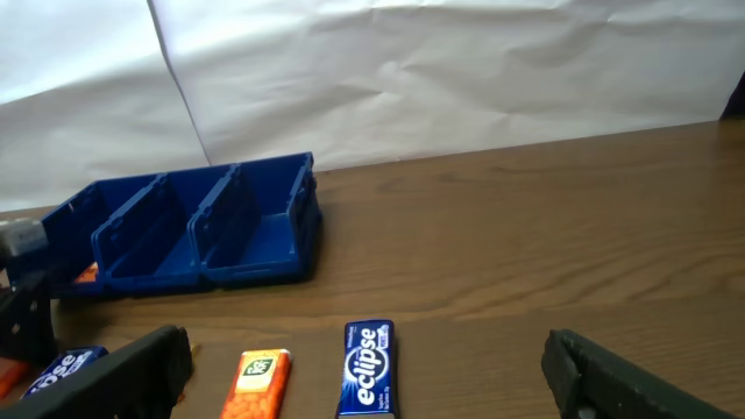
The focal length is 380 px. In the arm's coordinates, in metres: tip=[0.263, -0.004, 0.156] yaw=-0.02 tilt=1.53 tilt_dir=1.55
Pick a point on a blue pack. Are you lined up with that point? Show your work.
Blue pack: pixel (369, 367)
Spot straight below the gripper: below the picture
Error right in the picture ~ -0.024 m
Error up in the picture ~ 0.097 m
Picture right, in the arm's axes = (cos(yaw), sin(yaw)) = (cos(-0.02), sin(-0.02)) = (1.000, -0.020)
Picture up, in the arm's axes = (-sin(yaw), cos(yaw)) = (0.020, 1.000)
Move = error right * picture right + error up * picture up = -0.024 * (1.000, -0.020) + 0.097 * (0.020, 1.000) = (-0.022, 0.097) m
Goal = tip + move = (0.263, -0.004) + (-0.022, 0.097) = (0.241, 0.093) m
Distance to move = sqrt((-0.022)**2 + 0.097**2) = 0.099 m
Lined up (within 0.02 m)? 0.099 >= 0.02, so no
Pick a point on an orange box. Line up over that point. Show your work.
Orange box: pixel (257, 382)
Spot straight below the gripper: below the picture
Error right in the picture ~ -0.106 m
Error up in the picture ~ 0.099 m
Picture right, in the arm's axes = (cos(yaw), sin(yaw)) = (cos(-0.02), sin(-0.02)) = (1.000, -0.020)
Picture up, in the arm's axes = (-sin(yaw), cos(yaw)) = (0.020, 1.000)
Move = error right * picture right + error up * picture up = -0.106 * (1.000, -0.020) + 0.099 * (0.020, 1.000) = (-0.104, 0.101) m
Goal = tip + move = (0.263, -0.004) + (-0.104, 0.101) = (0.159, 0.097) m
Distance to move = sqrt((-0.104)**2 + 0.101**2) = 0.145 m
Lined up before moving (within 0.02 m)? 0.145 >= 0.02, so no
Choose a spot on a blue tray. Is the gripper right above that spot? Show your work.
Blue tray: pixel (191, 227)
Spot straight below the gripper: below the picture
Error right in the picture ~ -0.190 m
Error up in the picture ~ 0.230 m
Picture right, in the arm's axes = (cos(yaw), sin(yaw)) = (cos(-0.02), sin(-0.02)) = (1.000, -0.020)
Picture up, in the arm's axes = (-sin(yaw), cos(yaw)) = (0.020, 1.000)
Move = error right * picture right + error up * picture up = -0.190 * (1.000, -0.020) + 0.230 * (0.020, 1.000) = (-0.185, 0.234) m
Goal = tip + move = (0.263, -0.004) + (-0.185, 0.234) = (0.078, 0.230) m
Distance to move = sqrt((-0.185)**2 + 0.234**2) = 0.298 m
Lined up (within 0.02 m)? 0.298 >= 0.02, so no
